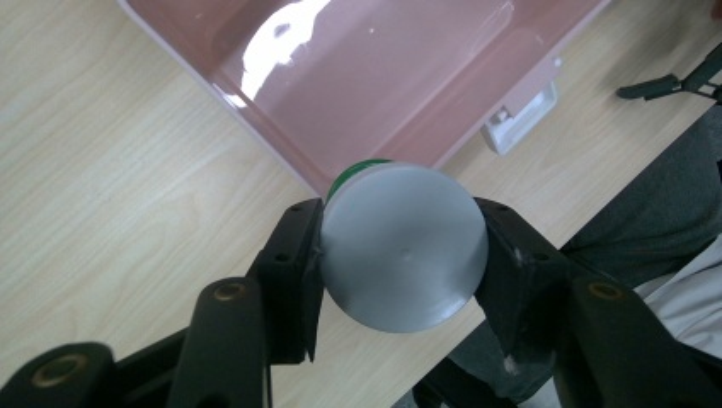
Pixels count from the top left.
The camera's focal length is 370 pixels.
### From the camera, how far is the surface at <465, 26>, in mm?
Close to 286 mm.

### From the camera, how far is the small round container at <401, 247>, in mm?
Close to 89 mm.

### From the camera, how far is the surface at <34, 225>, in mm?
Close to 263 mm.

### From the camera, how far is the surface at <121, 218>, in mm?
Close to 272 mm.

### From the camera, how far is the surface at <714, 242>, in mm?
Close to 421 mm.

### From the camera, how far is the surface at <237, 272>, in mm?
Close to 293 mm.

